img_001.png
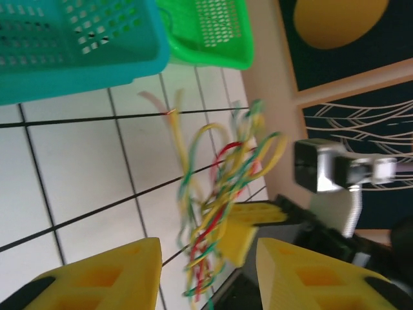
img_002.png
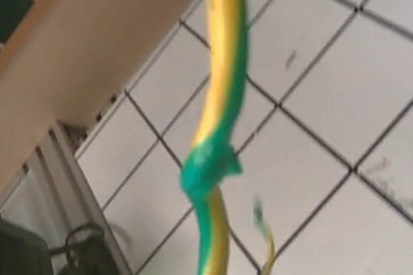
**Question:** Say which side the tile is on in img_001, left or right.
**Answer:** left

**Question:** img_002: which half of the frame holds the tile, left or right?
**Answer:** right

